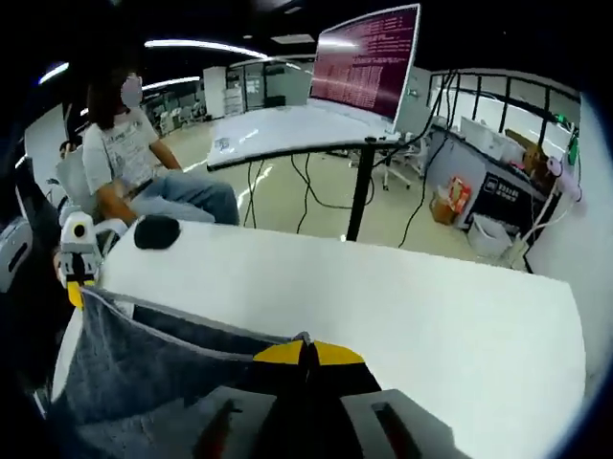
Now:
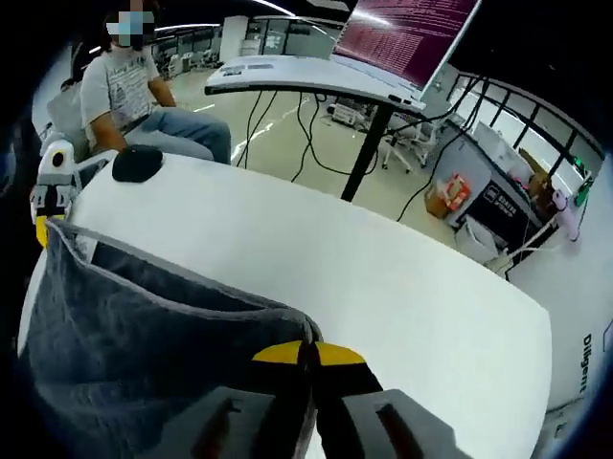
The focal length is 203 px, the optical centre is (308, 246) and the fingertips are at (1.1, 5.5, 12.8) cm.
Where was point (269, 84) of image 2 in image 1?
[261, 154]
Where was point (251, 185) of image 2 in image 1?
[260, 241]
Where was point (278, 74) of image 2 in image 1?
[266, 140]
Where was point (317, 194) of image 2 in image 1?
[319, 241]
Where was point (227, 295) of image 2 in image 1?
[255, 339]
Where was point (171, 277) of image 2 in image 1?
[210, 330]
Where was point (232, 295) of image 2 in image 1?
[258, 338]
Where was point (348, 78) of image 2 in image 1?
[326, 128]
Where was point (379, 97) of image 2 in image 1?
[357, 141]
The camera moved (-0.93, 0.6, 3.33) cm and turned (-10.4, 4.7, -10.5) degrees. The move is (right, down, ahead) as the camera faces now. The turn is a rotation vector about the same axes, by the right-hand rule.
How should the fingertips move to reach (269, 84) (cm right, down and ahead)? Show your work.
Match in image 1: (261, 154)
Lens distortion: too large to triangulate
Depth by eye ≈ 14.1 cm
Right of the camera ≈ -3.6 cm
Down from the camera ≈ -15.1 cm
From the fingertips = (right, down, depth) − fingertips = (-3.6, -15.1, 14.1) − (1.1, 5.5, 12.8) = (-4.7, -20.6, 1.3) cm
Between the fingers? no
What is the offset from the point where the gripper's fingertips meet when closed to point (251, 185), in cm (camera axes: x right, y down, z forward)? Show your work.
Match in image 1: (260, 241)
Lens distortion: small
Corrected for the turn = (260, 241) rotated by (10.4, -4.7, 10.5) degrees = (246, 192)
Shift in y = 192 − 185 = 7 px, too small to triangulate
Depth by eye ≈ 22.0 cm
Right of the camera ≈ -6.6 cm
Down from the camera ≈ -7.1 cm
From the fingertips = (right, down, depth) − fingertips = (-6.6, -7.1, 22.0) − (1.1, 5.5, 12.8) = (-7.7, -12.6, 9.2) cm
Between the fingers? no
